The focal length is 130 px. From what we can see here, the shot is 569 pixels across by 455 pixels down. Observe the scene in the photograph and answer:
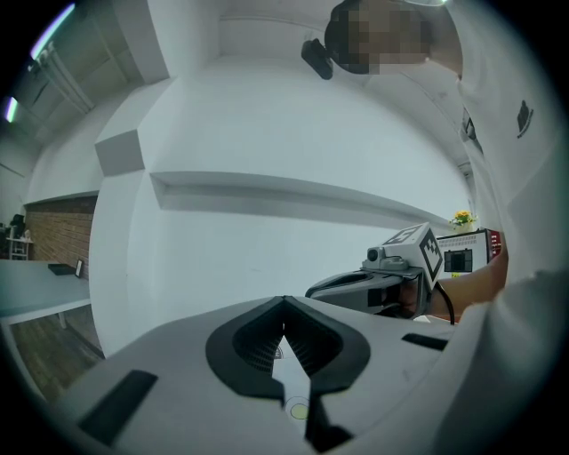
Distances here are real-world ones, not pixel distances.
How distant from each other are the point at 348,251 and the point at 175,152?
3.499ft

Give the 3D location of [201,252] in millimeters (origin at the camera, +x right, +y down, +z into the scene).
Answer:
(-420, 126, 618)

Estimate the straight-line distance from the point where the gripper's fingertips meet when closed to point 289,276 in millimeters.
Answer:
607

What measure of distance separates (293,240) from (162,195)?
30.61 inches

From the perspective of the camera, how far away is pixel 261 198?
692 millimetres

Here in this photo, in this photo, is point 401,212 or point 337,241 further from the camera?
point 401,212

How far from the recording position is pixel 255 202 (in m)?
0.685

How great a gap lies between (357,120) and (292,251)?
100.1 centimetres

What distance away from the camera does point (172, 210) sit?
0.604 metres

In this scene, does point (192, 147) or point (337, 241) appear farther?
point (337, 241)

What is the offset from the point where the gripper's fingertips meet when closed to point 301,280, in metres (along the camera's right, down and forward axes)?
(0.090, 0.228, 0.580)

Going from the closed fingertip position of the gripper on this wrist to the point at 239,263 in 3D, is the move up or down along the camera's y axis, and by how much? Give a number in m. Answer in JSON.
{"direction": "down", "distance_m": 0.125}

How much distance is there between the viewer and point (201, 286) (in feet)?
1.969

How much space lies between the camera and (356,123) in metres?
0.707

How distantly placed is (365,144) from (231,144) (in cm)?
78.6

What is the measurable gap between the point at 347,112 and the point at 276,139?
24.55 inches

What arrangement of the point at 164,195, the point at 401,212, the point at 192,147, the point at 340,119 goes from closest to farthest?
1. the point at 192,147
2. the point at 164,195
3. the point at 340,119
4. the point at 401,212

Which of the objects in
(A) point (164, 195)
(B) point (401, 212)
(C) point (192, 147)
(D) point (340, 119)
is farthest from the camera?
(B) point (401, 212)

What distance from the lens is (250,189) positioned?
68.5cm

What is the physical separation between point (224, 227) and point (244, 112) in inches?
24.81

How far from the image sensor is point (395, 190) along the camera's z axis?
0.672 meters

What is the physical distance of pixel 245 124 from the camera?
566mm

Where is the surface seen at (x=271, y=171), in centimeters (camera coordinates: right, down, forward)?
(-5.3, -25.0, 56.5)

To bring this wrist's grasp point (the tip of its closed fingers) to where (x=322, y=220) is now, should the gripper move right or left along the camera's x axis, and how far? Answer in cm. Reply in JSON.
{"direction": "right", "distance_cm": 20.9}

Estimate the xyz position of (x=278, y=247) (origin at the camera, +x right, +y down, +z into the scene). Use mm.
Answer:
(-25, 100, 686)

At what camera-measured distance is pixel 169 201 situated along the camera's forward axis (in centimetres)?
60.4

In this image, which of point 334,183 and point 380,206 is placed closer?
point 334,183
